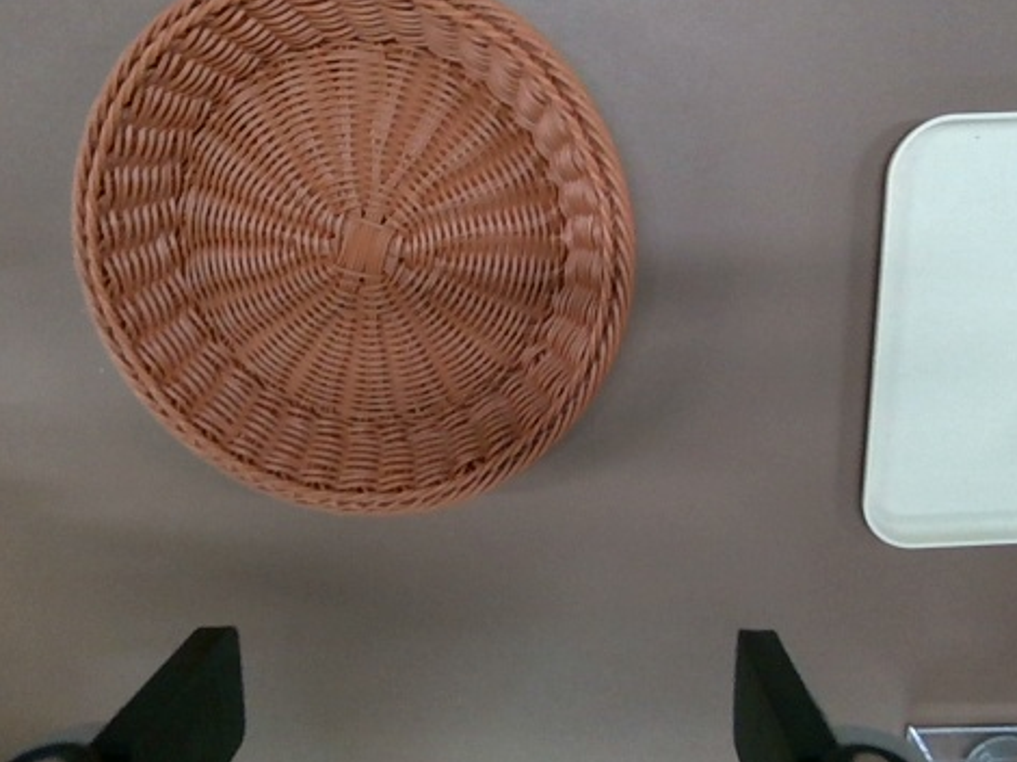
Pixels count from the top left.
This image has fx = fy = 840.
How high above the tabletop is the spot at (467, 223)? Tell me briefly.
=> The spot at (467, 223) is 1.5 centimeters above the tabletop.
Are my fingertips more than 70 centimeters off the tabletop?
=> No
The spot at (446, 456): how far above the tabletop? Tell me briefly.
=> The spot at (446, 456) is 3.6 centimeters above the tabletop.
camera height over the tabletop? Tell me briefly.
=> The camera is 48.7 centimeters above the tabletop.
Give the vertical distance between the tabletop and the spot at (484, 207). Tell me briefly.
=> Relative to the tabletop, the height of the spot at (484, 207) is 1.6 centimeters.
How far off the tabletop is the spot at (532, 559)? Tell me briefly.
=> The spot at (532, 559) is 0.0 centimeters above the tabletop.
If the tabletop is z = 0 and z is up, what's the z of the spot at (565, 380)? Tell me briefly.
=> The spot at (565, 380) is 5.1 centimeters above the tabletop.
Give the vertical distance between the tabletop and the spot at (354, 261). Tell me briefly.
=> Relative to the tabletop, the height of the spot at (354, 261) is 1.6 centimeters.
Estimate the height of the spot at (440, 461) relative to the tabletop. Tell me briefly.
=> Measured up from the tabletop, the spot at (440, 461) is at 3.8 centimeters.
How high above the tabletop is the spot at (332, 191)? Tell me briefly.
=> The spot at (332, 191) is 1.6 centimeters above the tabletop.
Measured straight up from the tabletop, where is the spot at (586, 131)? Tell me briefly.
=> Relative to the tabletop, the height of the spot at (586, 131) is 5.7 centimeters.
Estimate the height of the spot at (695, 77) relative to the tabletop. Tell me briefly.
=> Relative to the tabletop, the height of the spot at (695, 77) is 0.0 centimeters.
